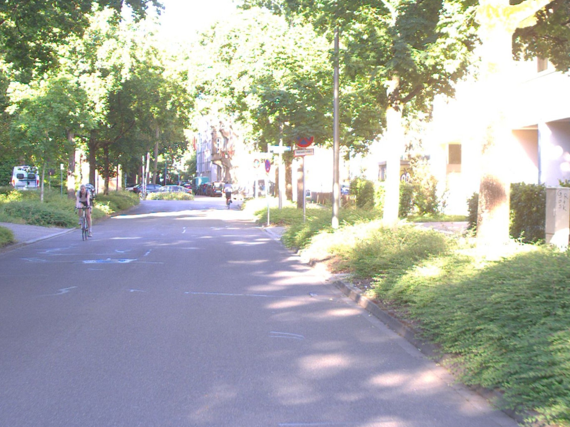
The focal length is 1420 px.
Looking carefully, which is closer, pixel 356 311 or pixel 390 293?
pixel 356 311

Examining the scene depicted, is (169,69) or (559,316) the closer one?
(559,316)

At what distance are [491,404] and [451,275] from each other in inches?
265

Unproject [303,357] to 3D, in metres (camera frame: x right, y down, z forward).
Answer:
(0.16, 1.28, 12.64)

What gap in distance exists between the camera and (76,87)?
5428cm

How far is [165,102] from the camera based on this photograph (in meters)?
74.1

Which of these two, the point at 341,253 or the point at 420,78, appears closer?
the point at 341,253

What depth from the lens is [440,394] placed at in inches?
417

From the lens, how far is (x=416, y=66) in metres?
28.4

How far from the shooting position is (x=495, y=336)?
11.5 metres

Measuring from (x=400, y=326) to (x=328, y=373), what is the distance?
4386 mm

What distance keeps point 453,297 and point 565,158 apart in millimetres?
35806

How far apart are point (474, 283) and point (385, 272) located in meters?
8.47

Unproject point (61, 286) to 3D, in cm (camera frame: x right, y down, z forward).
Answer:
(-325, 106, 2053)

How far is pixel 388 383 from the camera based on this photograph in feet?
36.6

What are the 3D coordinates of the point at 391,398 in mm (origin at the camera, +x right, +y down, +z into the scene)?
(785, 1355, 10415)

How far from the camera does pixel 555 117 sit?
48864 mm

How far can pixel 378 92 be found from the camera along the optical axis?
33731 millimetres

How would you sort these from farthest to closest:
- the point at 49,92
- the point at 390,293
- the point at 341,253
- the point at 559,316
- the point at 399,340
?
the point at 49,92 → the point at 341,253 → the point at 390,293 → the point at 399,340 → the point at 559,316

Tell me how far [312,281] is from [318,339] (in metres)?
8.56

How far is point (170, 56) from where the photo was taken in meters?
74.4

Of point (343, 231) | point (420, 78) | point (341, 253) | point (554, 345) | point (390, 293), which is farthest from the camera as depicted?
point (420, 78)

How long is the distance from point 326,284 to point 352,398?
39.6ft
